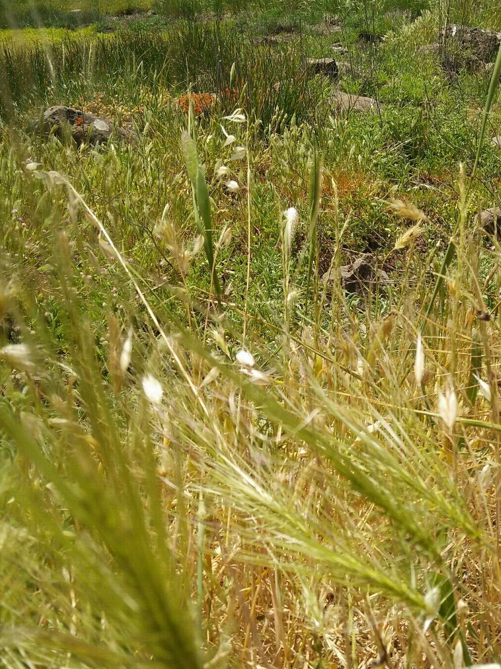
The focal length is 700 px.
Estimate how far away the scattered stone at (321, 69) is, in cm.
541.8
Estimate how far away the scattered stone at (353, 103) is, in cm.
443.8
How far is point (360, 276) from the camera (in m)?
2.555
